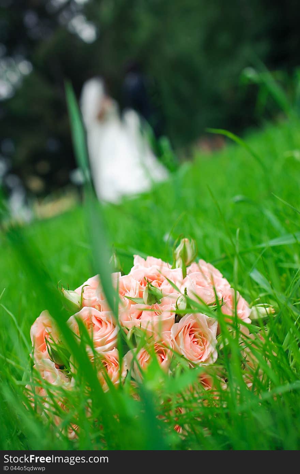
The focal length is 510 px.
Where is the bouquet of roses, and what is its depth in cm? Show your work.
Location: (147, 324)
Endpoints: (33, 356), (270, 306)
Apparent size = sqrt((270 - 33)^2 + (356 - 306)^2) = 242 px
Actual size ≈ 20.7 cm
Depth = focal length * actual size / apparent size = 510 * 20.7 / 242 = 43.6 cm
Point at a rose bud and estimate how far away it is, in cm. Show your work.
Location: (184, 254)
Endpoints: (183, 277), (191, 239)
Apparent size = sqrt((191 - 183)^2 + (277 - 239)^2) = 39 px
Actual size ≈ 3.9 cm
Depth = focal length * actual size / apparent size = 510 * 3.9 / 39 = 51.0 cm
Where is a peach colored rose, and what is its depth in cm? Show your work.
Location: (150, 315)
Endpoints: (119, 319), (175, 312)
Apparent size = sqrt((175 - 119)^2 + (319 - 312)^2) = 56 px
Actual size ≈ 4.8 cm
Depth = focal length * actual size / apparent size = 510 * 4.8 / 56 = 43.7 cm
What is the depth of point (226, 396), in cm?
38.2
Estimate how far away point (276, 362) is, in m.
0.406
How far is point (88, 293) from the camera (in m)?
0.468
